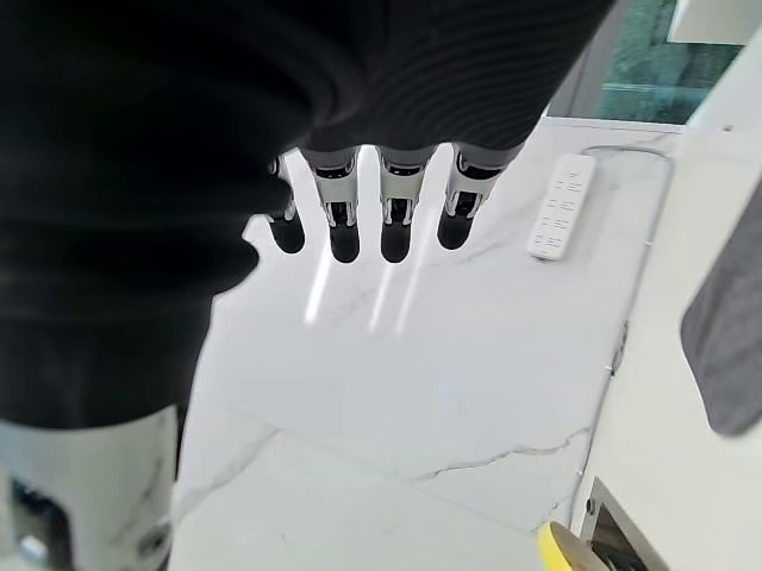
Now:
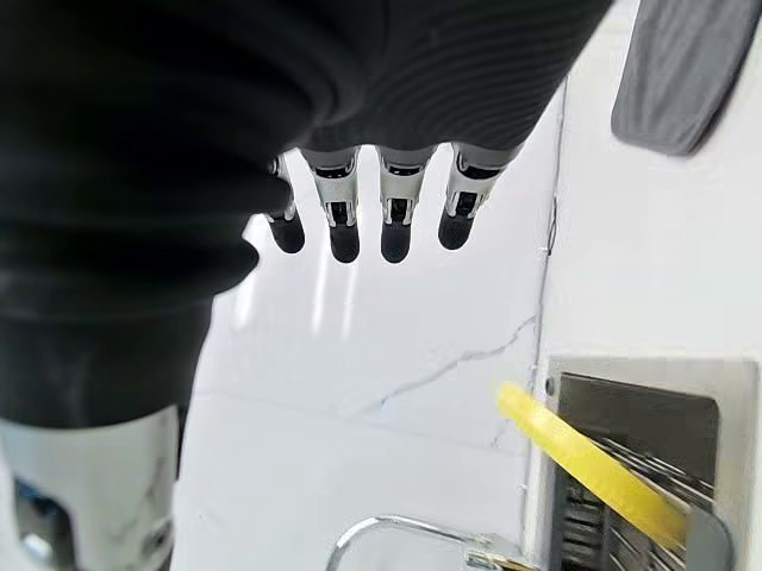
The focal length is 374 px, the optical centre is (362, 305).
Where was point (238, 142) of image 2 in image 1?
on the gripper
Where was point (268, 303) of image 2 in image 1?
[344, 366]
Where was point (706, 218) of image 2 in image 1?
[724, 470]
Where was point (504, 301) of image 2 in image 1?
[561, 406]
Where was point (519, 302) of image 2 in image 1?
[576, 410]
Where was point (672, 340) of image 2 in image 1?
[680, 554]
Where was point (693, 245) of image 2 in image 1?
[712, 485]
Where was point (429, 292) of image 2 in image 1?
[489, 383]
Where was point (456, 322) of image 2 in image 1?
[512, 417]
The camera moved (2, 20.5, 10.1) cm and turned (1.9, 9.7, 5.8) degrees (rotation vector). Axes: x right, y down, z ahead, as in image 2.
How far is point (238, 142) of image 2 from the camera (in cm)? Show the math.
Match in image 1: it moves with the camera, so can't triangulate
Depth ≈ 6.1 cm
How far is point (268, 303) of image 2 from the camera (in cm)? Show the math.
Match in image 1: (344, 366)
Lens distortion: small
With the camera's turn undone = (344, 366) rotated by (-1.9, -9.7, -5.8) degrees = (286, 385)
Shift in y = 385 - 303 = 82 px
Pixels from centre = 385 - 305 = 80 px
Depth = (focal length × move down - pixels from centre × move ahead) / shift = (374 × 20.5 - 80 × 10.1) / 82 = (7667 - 808) / 82 = 6859 / 82 = 83.6 cm
